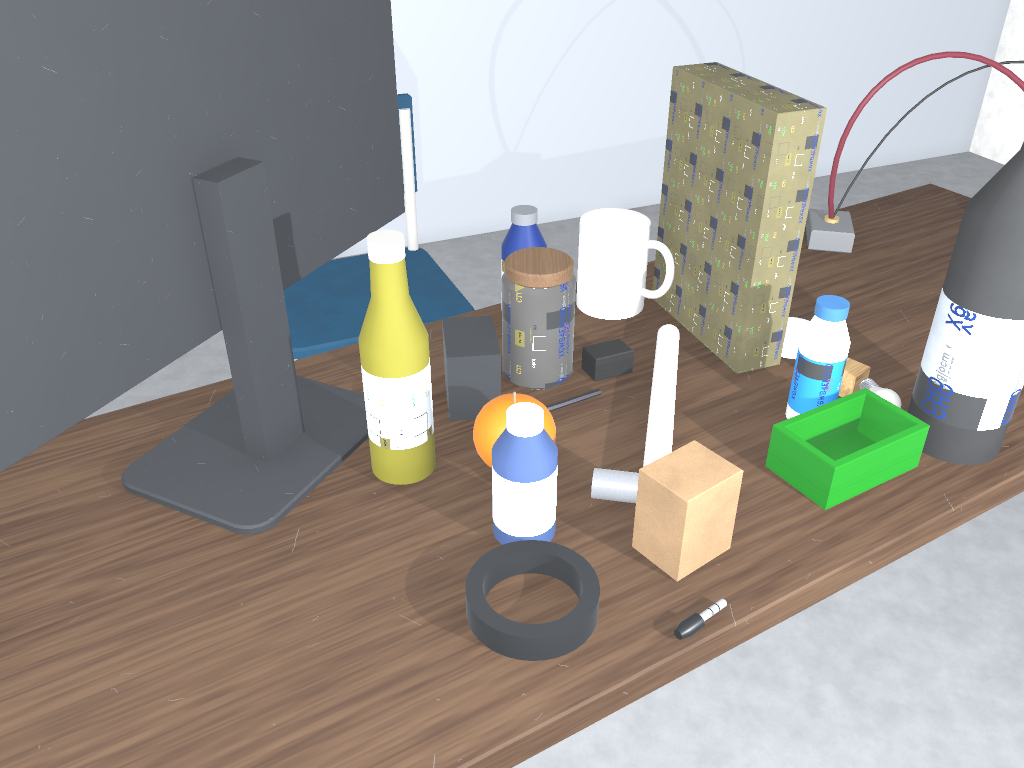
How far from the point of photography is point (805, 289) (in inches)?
45.80

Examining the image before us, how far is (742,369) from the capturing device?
3.247ft

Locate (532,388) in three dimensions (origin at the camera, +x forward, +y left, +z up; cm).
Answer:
(95.9, -2.2, -0.5)

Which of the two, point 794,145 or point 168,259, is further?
point 794,145

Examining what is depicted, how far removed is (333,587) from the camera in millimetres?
721

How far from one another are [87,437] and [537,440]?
473 millimetres

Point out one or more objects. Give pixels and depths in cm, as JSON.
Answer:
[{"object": "tray", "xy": [842, 438], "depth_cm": 88.5}]

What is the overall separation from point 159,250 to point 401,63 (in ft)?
8.62

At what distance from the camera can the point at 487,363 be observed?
34.82 inches

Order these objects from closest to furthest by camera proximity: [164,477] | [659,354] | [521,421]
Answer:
[521,421] → [164,477] → [659,354]

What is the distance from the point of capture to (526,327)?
919 mm

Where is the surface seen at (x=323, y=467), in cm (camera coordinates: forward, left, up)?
(83.6, 17.4, -7.7)

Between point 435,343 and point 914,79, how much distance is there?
3.79m

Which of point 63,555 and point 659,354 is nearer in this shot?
point 63,555

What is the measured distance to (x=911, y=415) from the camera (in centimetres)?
84.0

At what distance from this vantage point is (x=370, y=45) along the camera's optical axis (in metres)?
0.88

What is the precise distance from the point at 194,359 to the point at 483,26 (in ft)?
4.97

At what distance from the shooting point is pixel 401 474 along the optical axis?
824mm
